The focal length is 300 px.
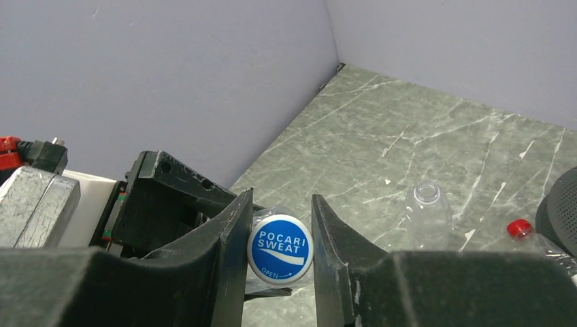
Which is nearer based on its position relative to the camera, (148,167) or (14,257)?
(14,257)

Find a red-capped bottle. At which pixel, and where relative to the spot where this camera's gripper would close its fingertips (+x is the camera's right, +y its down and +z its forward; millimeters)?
(530, 235), offset (385, 99, 319)

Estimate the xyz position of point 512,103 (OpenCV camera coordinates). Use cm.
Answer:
(44.7, -12.1, 59.9)

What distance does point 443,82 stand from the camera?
684 mm

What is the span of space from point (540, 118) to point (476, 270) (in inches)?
28.65

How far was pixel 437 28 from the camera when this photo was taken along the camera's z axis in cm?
60.0

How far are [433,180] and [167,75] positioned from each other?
22.26 inches

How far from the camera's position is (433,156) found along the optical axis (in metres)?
0.619

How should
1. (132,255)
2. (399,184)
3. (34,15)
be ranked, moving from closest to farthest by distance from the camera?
(132,255), (34,15), (399,184)

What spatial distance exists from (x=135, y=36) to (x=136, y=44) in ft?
0.044

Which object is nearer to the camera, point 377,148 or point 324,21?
point 377,148

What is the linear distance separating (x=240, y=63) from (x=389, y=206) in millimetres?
451

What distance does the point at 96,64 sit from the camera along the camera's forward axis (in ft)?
1.596

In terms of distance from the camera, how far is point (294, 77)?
799 mm

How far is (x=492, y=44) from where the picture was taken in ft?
1.779

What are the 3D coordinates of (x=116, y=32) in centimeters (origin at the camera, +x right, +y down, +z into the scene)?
(-29.7, -21.6, 48.8)

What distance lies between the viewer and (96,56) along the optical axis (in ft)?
1.583

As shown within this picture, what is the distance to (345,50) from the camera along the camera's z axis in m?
0.848
